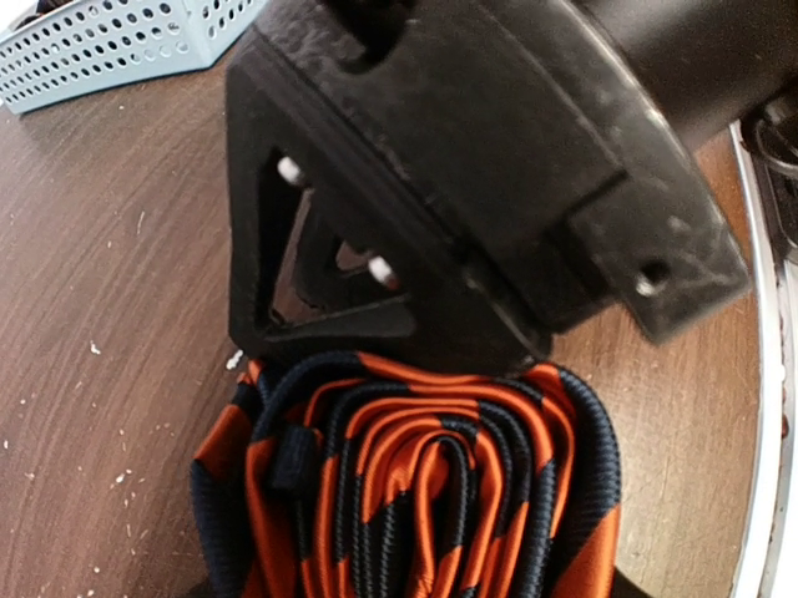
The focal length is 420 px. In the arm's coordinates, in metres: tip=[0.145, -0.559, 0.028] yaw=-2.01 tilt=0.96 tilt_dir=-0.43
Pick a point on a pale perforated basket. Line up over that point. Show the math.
Pale perforated basket: pixel (90, 46)
Going straight down, the gripper lands at: (414, 525)
Offset right in the image ~ -0.231 m
Offset up in the image ~ 0.263 m
Image right, in the arm's axes = (cos(yaw), sin(yaw)) = (cos(-2.01), sin(-2.01)) = (-0.425, -0.905)
Image up, in the arm's axes = (-sin(yaw), cos(yaw)) = (0.905, -0.425)
Move = offset right * image right + offset up * image up = -0.231 * (-0.425, -0.905) + 0.263 * (0.905, -0.425) = (0.336, 0.097) m
Goal = tip + move = (0.145, -0.559) + (0.336, 0.097) = (0.481, -0.462) m
Length of the move = sqrt(0.336**2 + 0.097**2) = 0.350 m
Lined up already (within 0.02 m)? 0.350 >= 0.02, so no
